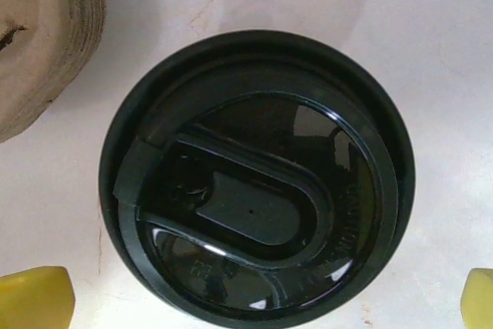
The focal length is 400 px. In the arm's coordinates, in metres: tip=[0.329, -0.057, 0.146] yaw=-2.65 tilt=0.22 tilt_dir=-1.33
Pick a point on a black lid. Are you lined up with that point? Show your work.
Black lid: at (257, 179)
Going straight down, the gripper lands at: (266, 269)
Offset right in the picture ≈ -0.003 m
Offset up in the picture ≈ 0.024 m
Picture right, in the arm's axes = (cos(yaw), sin(yaw)) = (cos(-2.65), sin(-2.65)) = (-0.882, -0.472)
Picture up, in the arm's axes = (-sin(yaw), cos(yaw)) = (0.472, -0.882)
Move = offset right * picture right + offset up * picture up = -0.003 * (-0.882, -0.472) + 0.024 * (0.472, -0.882) = (0.014, -0.020) m
New position = tip + move = (0.329, -0.057) + (0.014, -0.020) = (0.343, -0.077) m
Distance to move = sqrt(0.014^2 + (-0.020)^2) = 0.024 m
Lined up (within 0.02 m)? 0.024 >= 0.02, so no
